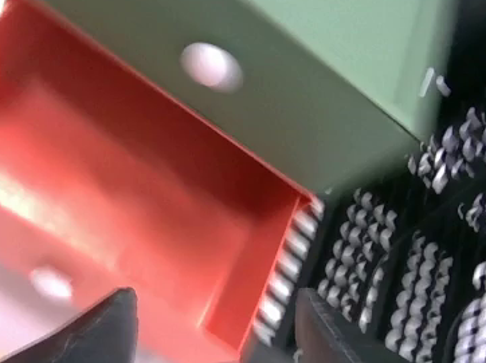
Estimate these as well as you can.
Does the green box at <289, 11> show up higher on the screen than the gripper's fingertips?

yes

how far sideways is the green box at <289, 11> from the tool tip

1 inch to the right

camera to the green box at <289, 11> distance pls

9 inches

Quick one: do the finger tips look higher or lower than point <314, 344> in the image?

higher

